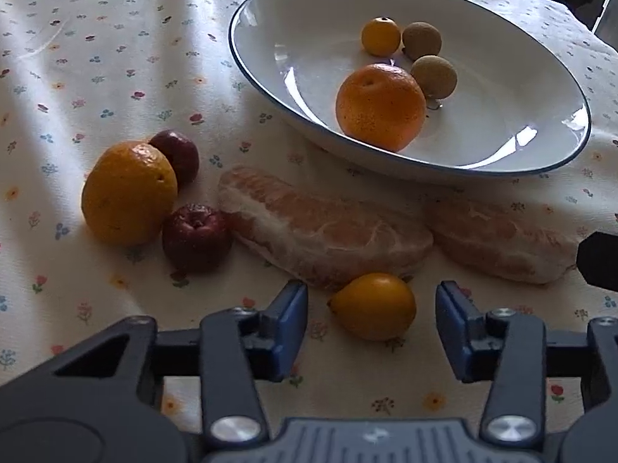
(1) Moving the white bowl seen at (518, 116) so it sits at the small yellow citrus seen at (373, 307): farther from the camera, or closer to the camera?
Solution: Closer
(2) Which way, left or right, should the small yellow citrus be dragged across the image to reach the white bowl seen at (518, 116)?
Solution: Right
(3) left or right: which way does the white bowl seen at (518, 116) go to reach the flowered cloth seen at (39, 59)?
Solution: Left
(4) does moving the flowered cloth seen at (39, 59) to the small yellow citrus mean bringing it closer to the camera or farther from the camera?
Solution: Closer
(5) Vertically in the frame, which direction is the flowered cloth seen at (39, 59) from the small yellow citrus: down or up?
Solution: Up
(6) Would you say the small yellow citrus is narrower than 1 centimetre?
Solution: No
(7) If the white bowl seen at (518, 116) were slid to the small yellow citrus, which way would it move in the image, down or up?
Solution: Down
